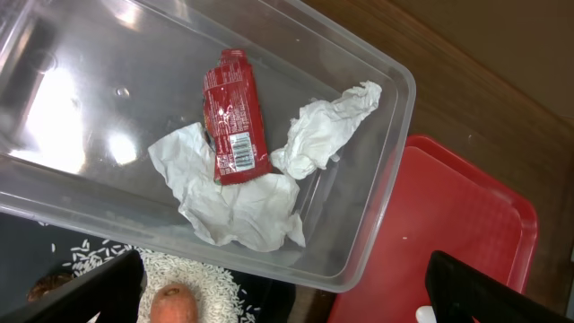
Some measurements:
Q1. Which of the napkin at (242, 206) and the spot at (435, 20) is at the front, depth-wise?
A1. napkin at (242, 206)

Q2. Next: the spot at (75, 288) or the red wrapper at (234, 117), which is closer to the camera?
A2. spot at (75, 288)

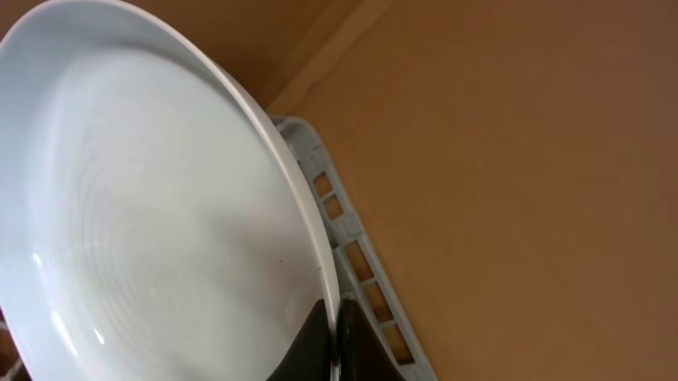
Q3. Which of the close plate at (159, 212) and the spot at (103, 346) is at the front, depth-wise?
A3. close plate at (159, 212)

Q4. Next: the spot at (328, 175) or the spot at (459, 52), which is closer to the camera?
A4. spot at (459, 52)

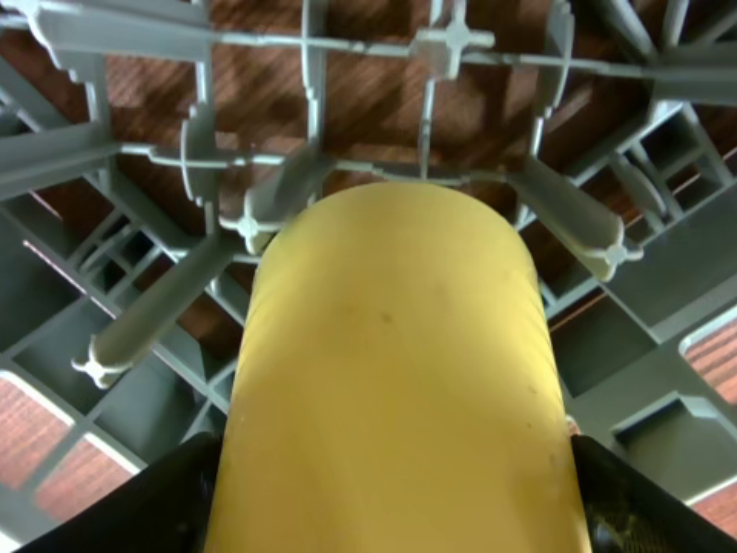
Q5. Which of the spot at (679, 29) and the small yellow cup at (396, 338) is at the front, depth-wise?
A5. small yellow cup at (396, 338)

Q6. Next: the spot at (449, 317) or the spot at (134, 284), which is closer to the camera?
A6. spot at (449, 317)

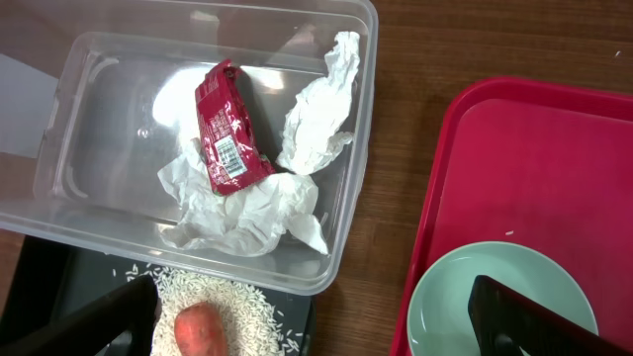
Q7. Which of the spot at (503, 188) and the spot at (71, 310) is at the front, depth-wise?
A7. spot at (503, 188)

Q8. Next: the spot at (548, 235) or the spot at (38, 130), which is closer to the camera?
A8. spot at (548, 235)

